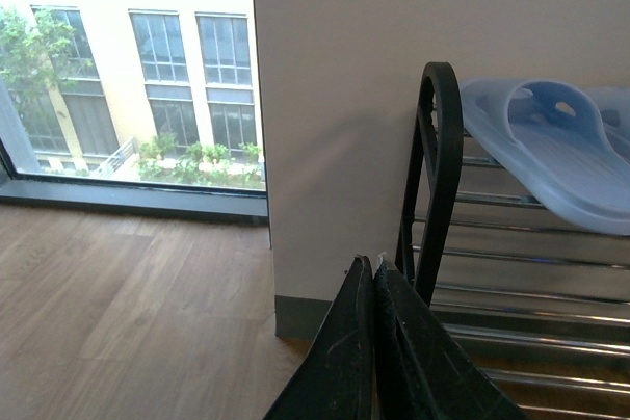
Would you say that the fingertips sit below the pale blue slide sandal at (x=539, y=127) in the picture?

Yes.

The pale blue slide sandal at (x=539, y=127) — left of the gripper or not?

no

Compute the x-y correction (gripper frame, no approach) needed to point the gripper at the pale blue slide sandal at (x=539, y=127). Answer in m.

0.178 m to the right and 0.075 m down.

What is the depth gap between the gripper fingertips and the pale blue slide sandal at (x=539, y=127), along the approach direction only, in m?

0.269 m.

